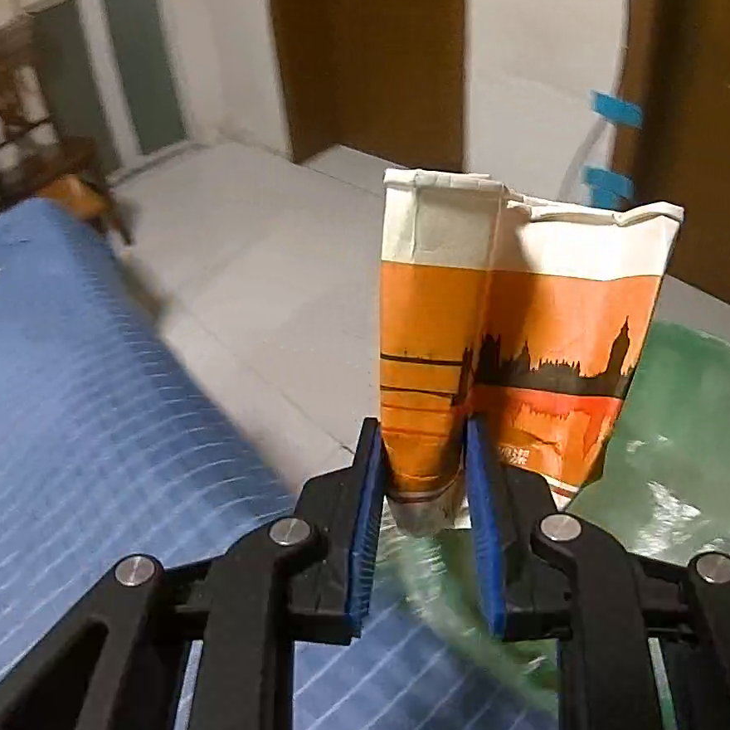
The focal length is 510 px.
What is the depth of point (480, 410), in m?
0.126
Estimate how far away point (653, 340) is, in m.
0.308
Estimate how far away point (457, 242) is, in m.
0.104
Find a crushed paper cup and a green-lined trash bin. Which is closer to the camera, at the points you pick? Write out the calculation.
Crushed paper cup: at (516, 308), depth ~ 12.0 cm
Green-lined trash bin: at (719, 458), depth ~ 30.2 cm
Comparison: 12.0 < 30.2
Closer to the camera: crushed paper cup
